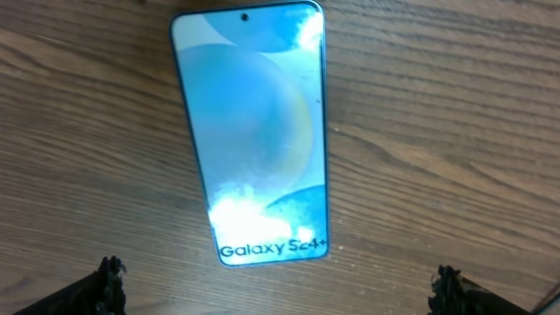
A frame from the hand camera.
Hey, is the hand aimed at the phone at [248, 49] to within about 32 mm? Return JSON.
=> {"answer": false}
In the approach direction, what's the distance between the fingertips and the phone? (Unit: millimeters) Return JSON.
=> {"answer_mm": 102}
